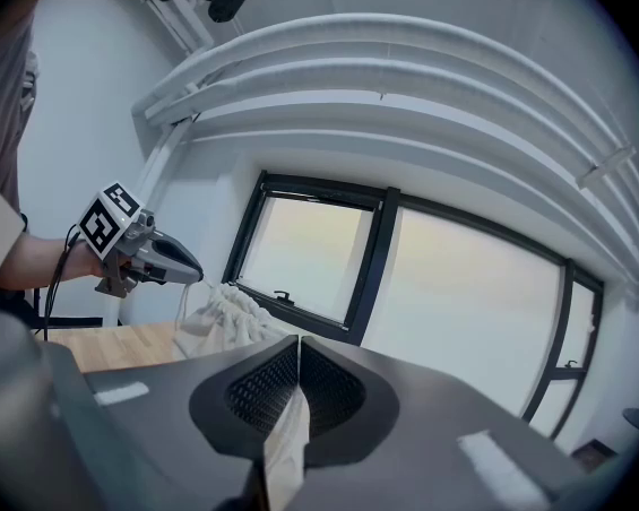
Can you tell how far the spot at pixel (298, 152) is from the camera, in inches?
It's about 33.3 inches away.
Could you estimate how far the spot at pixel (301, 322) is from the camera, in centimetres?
95.6 centimetres or so.
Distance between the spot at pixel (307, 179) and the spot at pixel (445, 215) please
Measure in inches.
It's about 34.7 inches.
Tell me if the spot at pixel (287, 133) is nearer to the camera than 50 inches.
Yes.
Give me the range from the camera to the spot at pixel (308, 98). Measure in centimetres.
70.0 centimetres, roughly.
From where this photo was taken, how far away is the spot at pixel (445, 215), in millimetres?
Approximately 888 millimetres.
